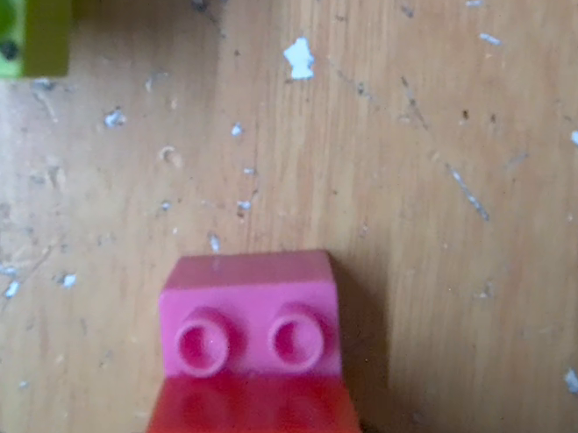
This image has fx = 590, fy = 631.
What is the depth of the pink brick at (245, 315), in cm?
9.3
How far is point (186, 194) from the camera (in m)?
0.12
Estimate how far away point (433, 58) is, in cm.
11.6
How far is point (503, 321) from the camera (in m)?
0.12
